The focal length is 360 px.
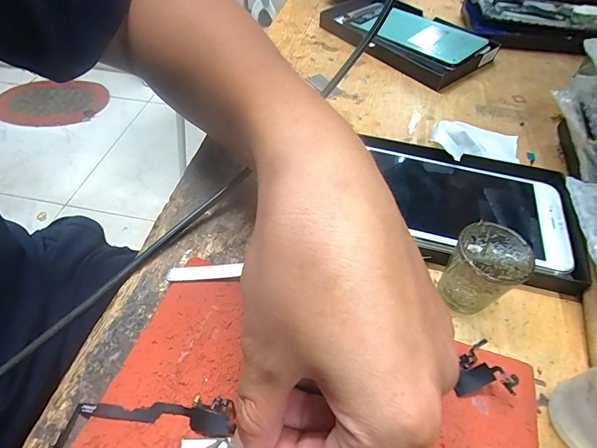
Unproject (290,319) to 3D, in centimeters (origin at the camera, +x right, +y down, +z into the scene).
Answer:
(-0.3, 3.1, 11.7)

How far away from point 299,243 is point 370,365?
0.140ft

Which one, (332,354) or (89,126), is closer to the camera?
(332,354)

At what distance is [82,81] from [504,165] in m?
1.676

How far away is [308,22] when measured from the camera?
1.430 feet

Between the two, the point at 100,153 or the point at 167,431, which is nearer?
the point at 167,431

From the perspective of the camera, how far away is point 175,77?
0.714 feet

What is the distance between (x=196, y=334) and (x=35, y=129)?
1.506 metres

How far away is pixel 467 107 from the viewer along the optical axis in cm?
32.5

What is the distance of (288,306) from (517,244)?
0.140 m

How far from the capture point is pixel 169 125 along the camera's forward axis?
146.6 cm

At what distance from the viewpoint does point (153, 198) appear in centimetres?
119.6

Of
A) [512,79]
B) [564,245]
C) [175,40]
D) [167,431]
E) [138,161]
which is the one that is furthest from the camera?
[138,161]

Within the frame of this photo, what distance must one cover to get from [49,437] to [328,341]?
0.510ft

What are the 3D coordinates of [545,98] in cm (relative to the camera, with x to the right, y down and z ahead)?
(22.3, -11.3, 32.4)

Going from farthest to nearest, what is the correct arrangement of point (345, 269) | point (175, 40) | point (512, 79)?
1. point (512, 79)
2. point (175, 40)
3. point (345, 269)

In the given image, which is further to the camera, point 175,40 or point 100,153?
point 100,153

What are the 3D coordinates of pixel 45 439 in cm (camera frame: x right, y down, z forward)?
(-12.0, 10.2, 17.1)

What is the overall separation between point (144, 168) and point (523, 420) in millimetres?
1312

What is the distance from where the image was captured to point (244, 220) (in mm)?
254

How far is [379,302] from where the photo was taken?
111 millimetres

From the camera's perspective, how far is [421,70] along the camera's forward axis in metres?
0.350

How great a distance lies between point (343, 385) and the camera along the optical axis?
11.2 centimetres
